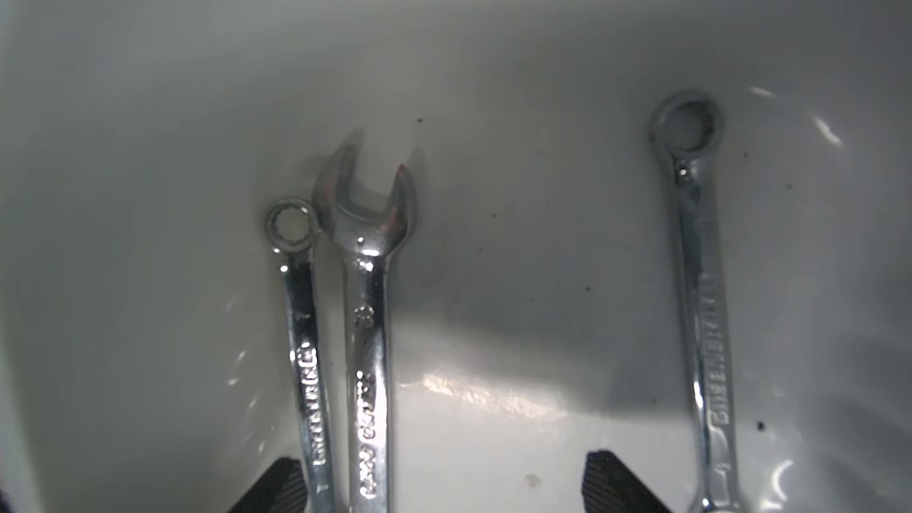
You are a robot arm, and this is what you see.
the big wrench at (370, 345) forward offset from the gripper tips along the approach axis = 2.7 centimeters
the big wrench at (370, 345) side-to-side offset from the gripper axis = 1.9 centimeters left
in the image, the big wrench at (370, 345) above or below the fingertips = above
